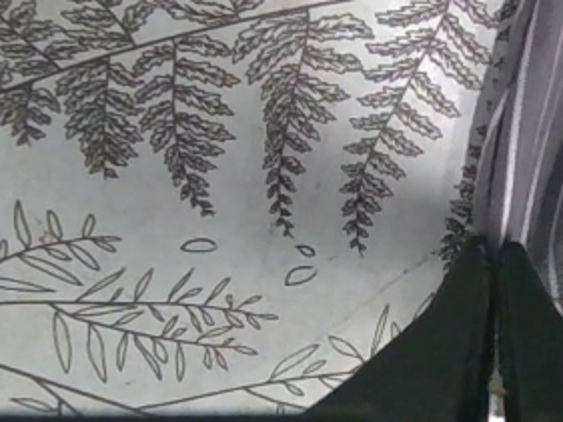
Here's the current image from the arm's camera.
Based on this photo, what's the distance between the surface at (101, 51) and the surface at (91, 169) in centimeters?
About 1.7 cm.
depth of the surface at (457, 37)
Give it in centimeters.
About 13.5 cm.
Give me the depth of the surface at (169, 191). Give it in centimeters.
About 13.6 cm.
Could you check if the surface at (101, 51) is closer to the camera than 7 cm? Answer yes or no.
No.
